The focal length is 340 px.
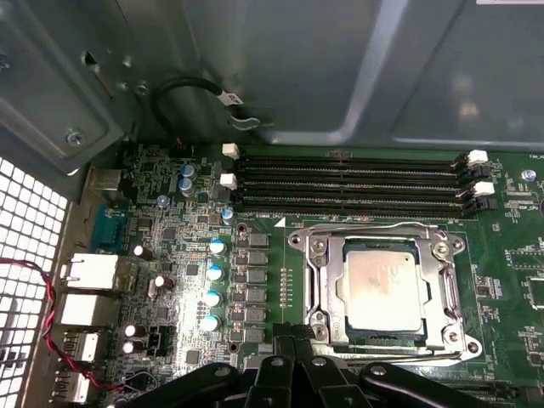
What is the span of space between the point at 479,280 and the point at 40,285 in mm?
225

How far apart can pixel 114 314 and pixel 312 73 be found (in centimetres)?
16.2

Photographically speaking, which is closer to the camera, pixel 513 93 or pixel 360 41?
pixel 360 41

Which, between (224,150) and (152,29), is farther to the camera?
(224,150)

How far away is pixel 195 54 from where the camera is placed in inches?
6.11

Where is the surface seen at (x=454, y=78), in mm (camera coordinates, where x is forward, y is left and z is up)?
(160, -88, 62)

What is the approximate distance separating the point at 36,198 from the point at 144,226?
6.3cm

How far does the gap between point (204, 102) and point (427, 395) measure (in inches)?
6.44

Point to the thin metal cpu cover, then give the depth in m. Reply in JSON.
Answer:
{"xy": [448, 288], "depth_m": 0.182}

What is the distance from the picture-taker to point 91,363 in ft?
0.540

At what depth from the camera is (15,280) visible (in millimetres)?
136

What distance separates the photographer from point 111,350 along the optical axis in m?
0.177

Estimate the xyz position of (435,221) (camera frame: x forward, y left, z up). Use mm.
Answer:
(200, -98, -8)

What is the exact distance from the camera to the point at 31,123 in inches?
5.02

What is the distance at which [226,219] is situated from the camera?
0.643 feet

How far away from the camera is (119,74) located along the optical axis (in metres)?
0.155

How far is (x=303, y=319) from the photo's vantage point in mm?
183

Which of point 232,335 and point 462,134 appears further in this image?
point 462,134
